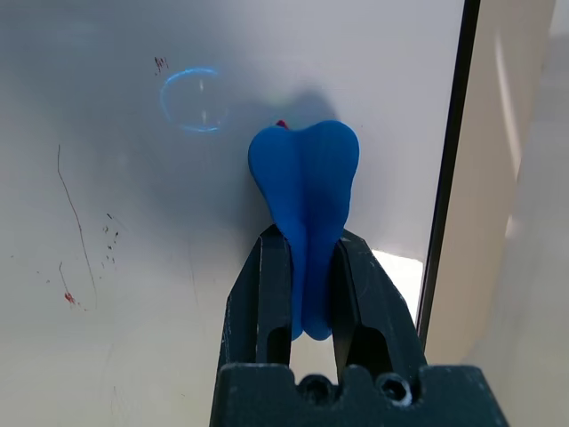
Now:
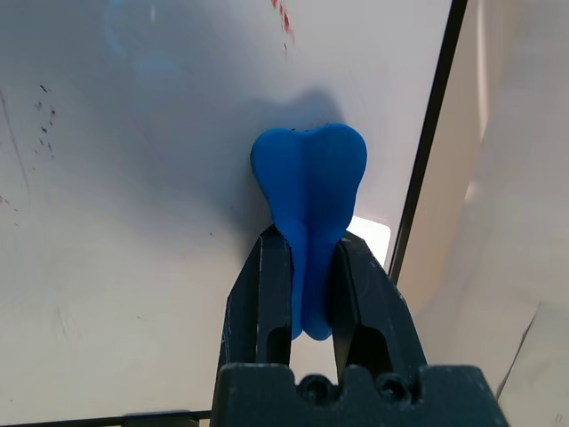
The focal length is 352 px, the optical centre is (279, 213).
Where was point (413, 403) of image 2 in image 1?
on the gripper
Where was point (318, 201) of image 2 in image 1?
moved
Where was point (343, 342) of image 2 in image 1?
on the gripper
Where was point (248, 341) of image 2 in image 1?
on the gripper
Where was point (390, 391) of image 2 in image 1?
on the gripper
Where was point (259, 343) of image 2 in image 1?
on the gripper
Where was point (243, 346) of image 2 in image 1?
on the gripper
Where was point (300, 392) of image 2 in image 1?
on the gripper
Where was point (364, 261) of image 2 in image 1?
on the gripper
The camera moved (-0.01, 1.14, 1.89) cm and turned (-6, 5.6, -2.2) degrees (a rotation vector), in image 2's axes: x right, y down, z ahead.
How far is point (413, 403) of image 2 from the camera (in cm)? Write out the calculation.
Match in image 1: it moves with the camera, so can't triangulate
Depth by eye ~ 6.0 cm
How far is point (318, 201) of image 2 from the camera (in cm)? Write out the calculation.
Match in image 1: it moved, so can't triangulate
Depth by eye ~ 10.5 cm
